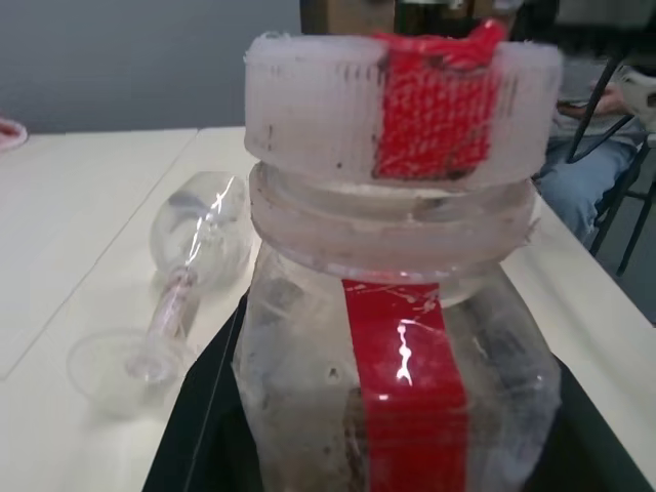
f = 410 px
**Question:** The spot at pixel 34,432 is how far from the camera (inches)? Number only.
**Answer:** 8.6

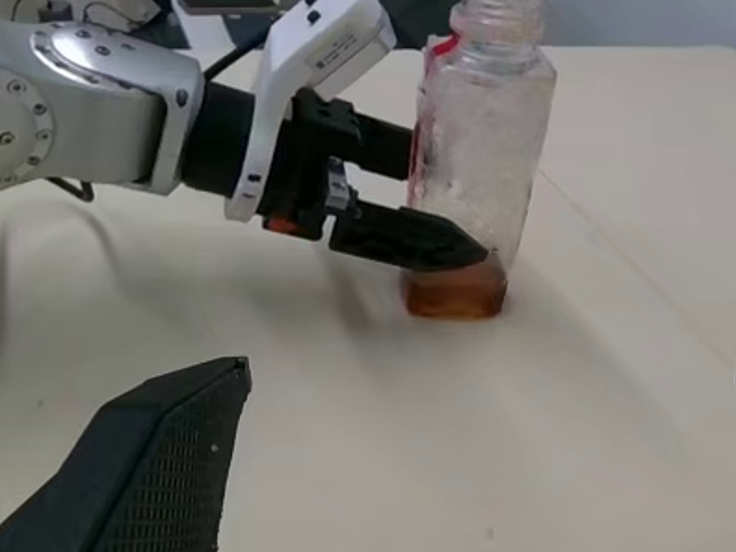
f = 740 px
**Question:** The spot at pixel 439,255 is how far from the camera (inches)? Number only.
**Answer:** 14.5

